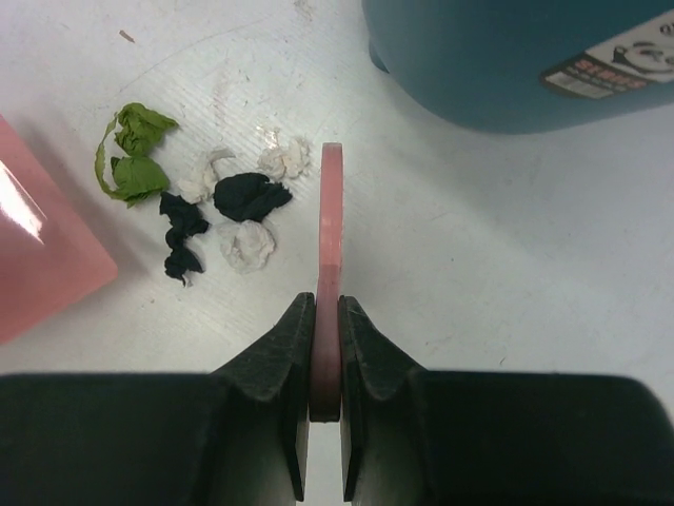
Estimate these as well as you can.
Taking depth into account, pixel (x=131, y=273) and pixel (x=537, y=368) are 33.1 cm apart.
In camera coordinates, pixel (x=131, y=273) has a depth of 31.0 cm.
Pixel (x=553, y=134) has a depth from the camera of 32.2 cm.
Of pixel (x=111, y=404) and pixel (x=198, y=205), nearest the camera position is pixel (x=111, y=404).
The distance between the camera and pixel (x=61, y=199) comes out to 29.1 cm.
